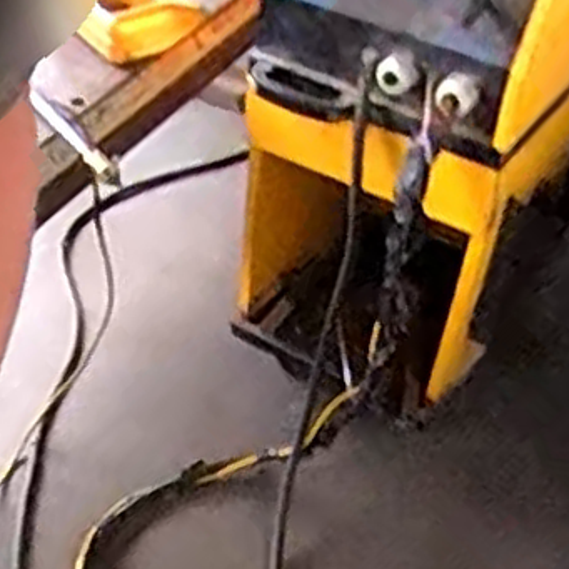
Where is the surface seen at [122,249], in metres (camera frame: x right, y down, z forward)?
(-0.299, -0.062, 1.911)

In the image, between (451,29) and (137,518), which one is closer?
(451,29)

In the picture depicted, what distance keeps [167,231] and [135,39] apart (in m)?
0.456

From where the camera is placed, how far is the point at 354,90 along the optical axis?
139.5 cm

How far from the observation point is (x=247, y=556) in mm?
1536

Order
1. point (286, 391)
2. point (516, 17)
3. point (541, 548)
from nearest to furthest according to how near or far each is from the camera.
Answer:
point (516, 17), point (541, 548), point (286, 391)

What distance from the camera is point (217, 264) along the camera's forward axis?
1821 millimetres

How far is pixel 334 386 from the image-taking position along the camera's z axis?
5.483ft

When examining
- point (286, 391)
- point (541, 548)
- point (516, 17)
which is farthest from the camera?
point (286, 391)

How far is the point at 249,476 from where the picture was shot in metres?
1.638

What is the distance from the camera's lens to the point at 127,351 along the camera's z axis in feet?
6.203

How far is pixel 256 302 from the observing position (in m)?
1.779

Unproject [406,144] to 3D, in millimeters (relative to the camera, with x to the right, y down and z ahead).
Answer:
(156, -176, 1359)

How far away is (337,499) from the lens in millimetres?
1608

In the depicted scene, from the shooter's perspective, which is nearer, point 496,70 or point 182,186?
point 496,70

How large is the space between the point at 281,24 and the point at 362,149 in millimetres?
205

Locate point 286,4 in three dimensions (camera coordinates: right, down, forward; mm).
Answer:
(1, -368, 1434)

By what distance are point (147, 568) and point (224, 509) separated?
0.499 ft

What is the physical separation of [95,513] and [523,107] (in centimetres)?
84.9

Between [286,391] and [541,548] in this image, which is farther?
[286,391]

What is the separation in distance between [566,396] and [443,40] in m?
0.580

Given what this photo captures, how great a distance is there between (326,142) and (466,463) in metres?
0.541

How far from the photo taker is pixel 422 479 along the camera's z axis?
160.4 cm
